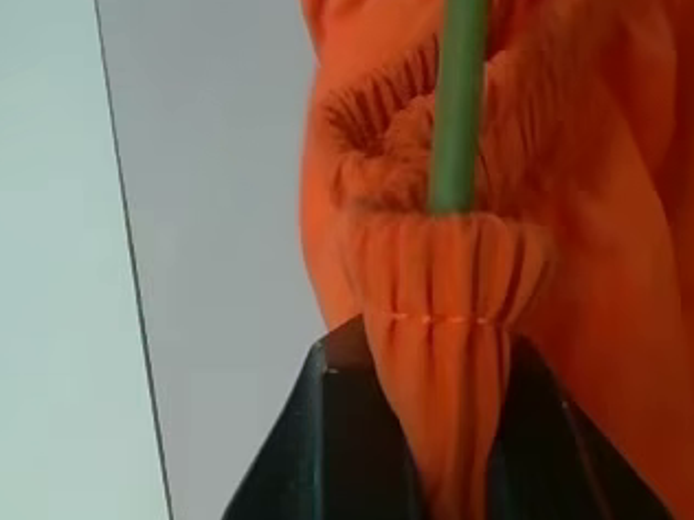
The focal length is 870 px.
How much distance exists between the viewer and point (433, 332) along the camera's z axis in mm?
67

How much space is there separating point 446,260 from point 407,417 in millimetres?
12

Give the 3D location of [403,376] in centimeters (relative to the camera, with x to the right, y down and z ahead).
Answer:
(0.4, 0.9, 6.6)

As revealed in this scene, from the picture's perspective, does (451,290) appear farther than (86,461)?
No

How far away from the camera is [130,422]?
326mm

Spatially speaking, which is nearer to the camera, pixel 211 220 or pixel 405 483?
pixel 405 483

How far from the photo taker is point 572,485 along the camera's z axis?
63 millimetres

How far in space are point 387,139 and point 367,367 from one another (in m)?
0.03

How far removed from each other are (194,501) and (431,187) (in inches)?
9.88

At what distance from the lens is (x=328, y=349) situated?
2.86 inches

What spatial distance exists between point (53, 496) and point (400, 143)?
0.999 ft

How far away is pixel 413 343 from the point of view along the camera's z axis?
6.7cm

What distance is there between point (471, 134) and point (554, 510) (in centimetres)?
3.1

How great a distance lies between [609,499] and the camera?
64 mm

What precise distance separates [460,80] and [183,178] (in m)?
0.28

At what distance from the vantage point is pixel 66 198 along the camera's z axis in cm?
38.6

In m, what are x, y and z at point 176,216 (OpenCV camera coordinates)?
(-0.067, -0.017, 0.341)

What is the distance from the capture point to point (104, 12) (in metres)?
0.41

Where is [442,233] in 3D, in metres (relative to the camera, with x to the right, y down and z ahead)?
(0.007, -0.002, 0.066)

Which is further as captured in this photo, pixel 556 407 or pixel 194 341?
pixel 194 341

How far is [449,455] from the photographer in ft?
0.22
